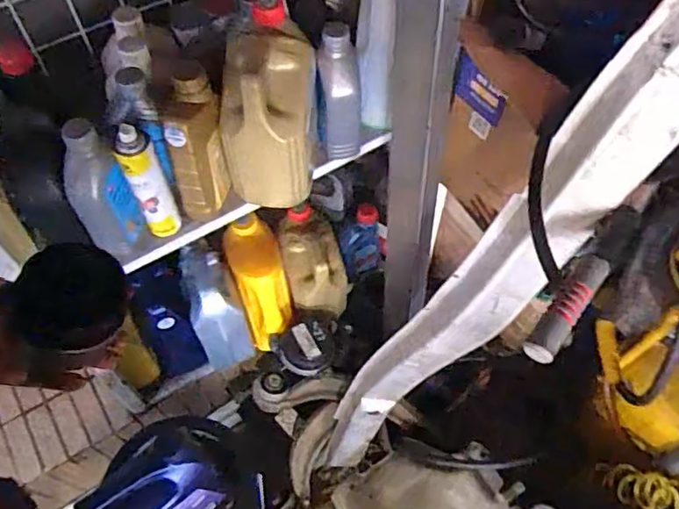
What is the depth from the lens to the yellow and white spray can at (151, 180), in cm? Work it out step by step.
Edge pixels: (120, 123), (173, 235)
True size across the view ≈ 17.6 cm
Size in pixels = √((173 − 120)² + (235 − 123)²) = 124 px
Focal length ≈ 600 px
Distance from the camera = focal length × true size ÷ size in pixels = 600 × 17.6 ÷ 124 = 85.2 cm
